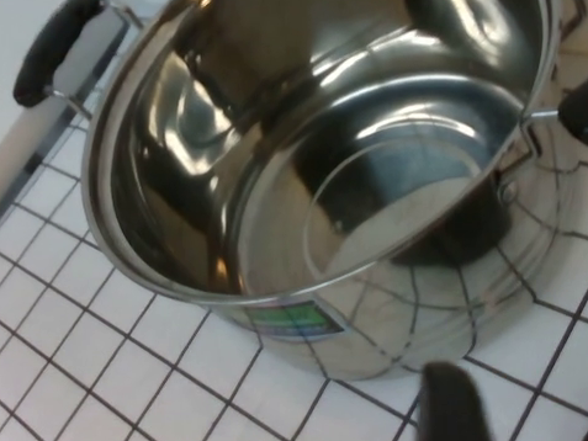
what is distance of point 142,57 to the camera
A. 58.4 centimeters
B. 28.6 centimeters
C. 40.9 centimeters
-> C.
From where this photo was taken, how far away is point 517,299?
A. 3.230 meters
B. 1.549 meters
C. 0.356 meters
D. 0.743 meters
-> C.
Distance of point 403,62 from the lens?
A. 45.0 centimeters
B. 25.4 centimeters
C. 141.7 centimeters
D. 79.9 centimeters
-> A.
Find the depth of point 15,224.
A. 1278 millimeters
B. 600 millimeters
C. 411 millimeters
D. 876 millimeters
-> B.
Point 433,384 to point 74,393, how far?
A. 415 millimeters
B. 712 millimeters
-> A.
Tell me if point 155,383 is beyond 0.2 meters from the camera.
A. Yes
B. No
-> A.
